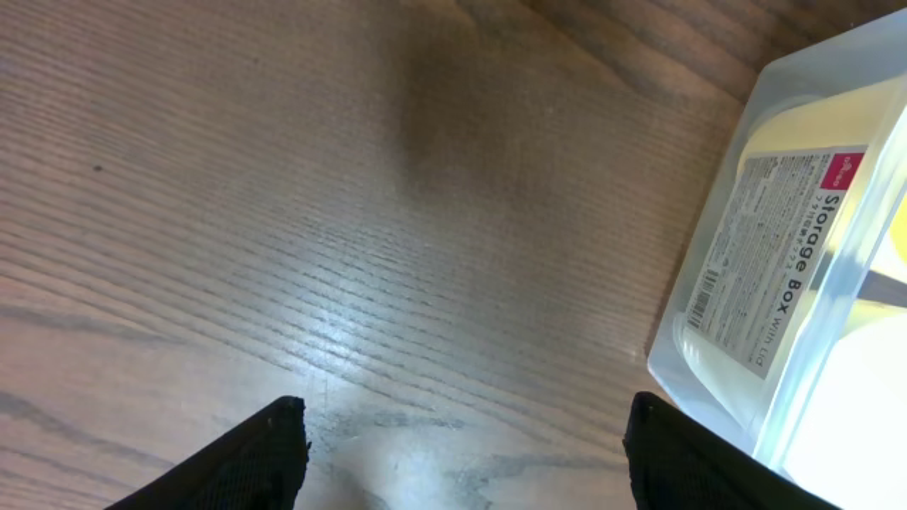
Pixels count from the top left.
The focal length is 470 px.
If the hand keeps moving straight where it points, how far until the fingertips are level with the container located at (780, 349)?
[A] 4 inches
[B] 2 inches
[B] 2 inches
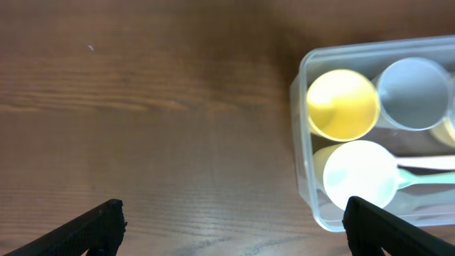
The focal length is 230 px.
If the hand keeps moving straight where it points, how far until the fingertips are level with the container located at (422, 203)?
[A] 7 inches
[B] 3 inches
[A] 7 inches
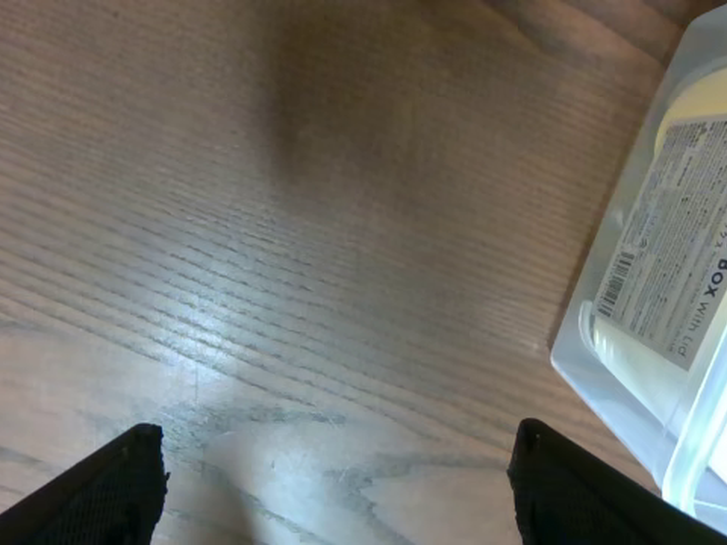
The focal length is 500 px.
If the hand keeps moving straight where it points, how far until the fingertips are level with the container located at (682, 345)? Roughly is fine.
2 inches
